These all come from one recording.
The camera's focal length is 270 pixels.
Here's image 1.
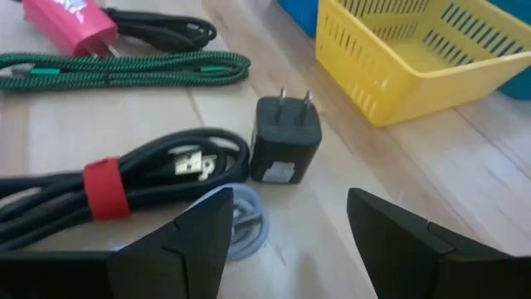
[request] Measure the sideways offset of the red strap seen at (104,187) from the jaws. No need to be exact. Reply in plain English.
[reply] Just about 3 inches left.
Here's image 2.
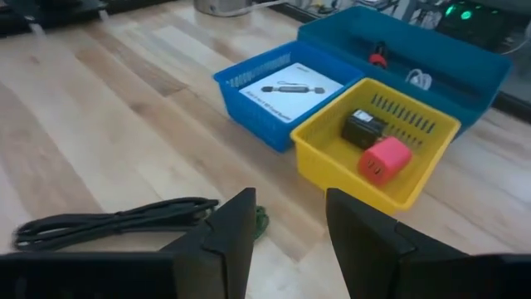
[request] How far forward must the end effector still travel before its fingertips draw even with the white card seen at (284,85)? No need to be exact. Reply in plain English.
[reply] 10 inches ahead.
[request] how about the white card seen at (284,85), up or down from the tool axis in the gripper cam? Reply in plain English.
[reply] Up, toward the white card seen at (284,85).
